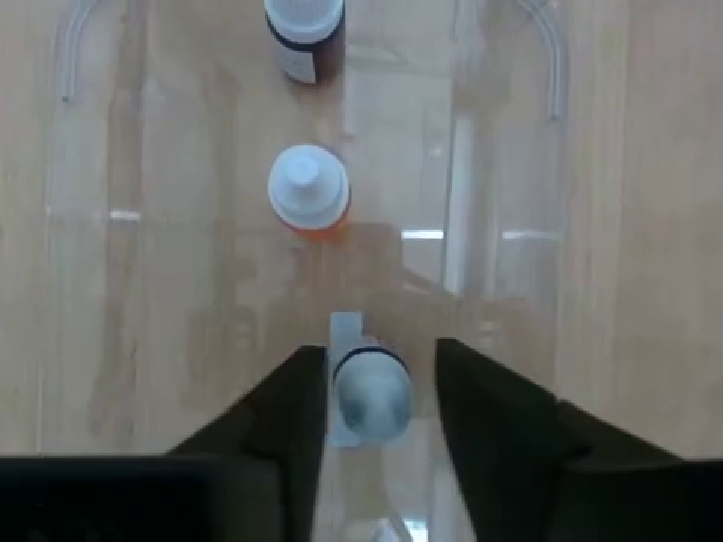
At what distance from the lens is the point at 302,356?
92 millimetres

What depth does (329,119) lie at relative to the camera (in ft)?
0.454

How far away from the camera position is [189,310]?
0.137 metres

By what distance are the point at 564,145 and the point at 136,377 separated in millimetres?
139

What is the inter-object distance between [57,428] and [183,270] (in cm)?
5.9

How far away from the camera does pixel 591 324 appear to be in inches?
5.52

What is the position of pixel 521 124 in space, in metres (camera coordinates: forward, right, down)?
(0.140, 0.045, -0.042)

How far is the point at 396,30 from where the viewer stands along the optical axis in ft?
0.456

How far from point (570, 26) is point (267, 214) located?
101 millimetres

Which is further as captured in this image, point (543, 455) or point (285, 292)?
point (285, 292)

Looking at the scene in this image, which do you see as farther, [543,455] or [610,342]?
[610,342]

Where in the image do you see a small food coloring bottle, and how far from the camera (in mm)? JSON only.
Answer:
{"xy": [369, 395], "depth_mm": 102}

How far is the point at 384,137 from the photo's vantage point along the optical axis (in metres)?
0.139

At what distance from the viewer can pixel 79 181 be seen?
0.446 ft

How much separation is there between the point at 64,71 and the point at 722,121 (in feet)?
0.621

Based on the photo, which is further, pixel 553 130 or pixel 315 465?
pixel 553 130

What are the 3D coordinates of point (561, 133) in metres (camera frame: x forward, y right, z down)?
(0.141, 0.056, -0.039)

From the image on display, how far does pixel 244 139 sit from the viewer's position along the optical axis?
13.8 centimetres
